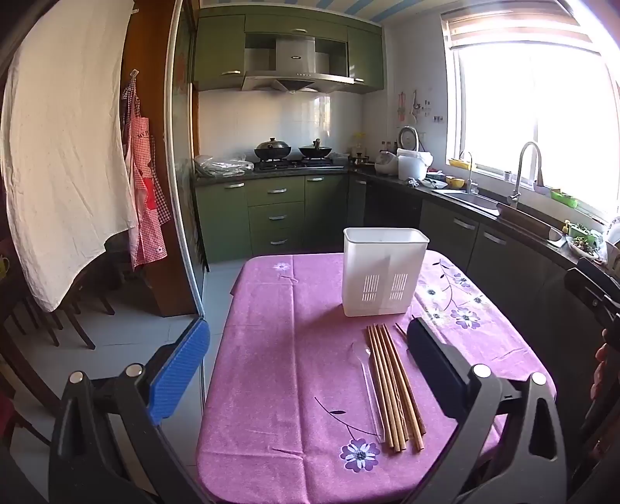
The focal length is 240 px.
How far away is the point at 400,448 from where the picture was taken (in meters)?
0.200

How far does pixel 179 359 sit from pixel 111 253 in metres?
2.207

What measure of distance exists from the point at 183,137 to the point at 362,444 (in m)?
1.799

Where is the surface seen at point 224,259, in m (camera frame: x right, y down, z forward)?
(-0.710, 0.049, 1.965)

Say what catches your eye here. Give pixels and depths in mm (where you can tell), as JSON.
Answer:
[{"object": "white slotted utensil holder", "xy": [384, 271], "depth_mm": 388}, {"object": "clear plastic spoon", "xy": [365, 384]}, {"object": "purple flowered tablecloth", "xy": [286, 368], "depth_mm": 333}]

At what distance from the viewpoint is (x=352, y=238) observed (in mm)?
419

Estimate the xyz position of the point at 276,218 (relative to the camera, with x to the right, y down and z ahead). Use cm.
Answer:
(-25.7, -29.6, 192.6)

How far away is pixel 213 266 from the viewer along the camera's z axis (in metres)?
1.958

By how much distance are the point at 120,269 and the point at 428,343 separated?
7.481ft

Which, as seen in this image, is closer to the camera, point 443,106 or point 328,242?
point 443,106

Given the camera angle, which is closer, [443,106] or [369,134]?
[443,106]

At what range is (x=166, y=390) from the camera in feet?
0.216

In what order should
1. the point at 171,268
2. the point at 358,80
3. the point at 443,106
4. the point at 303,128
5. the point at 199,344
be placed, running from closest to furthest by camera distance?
the point at 199,344 < the point at 171,268 < the point at 443,106 < the point at 358,80 < the point at 303,128

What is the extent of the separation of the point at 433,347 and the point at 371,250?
29.1cm

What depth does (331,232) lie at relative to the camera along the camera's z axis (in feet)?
7.075

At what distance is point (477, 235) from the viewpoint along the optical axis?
0.876 meters

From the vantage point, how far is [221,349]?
36.1cm

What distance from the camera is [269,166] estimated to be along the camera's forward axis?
1.940 m
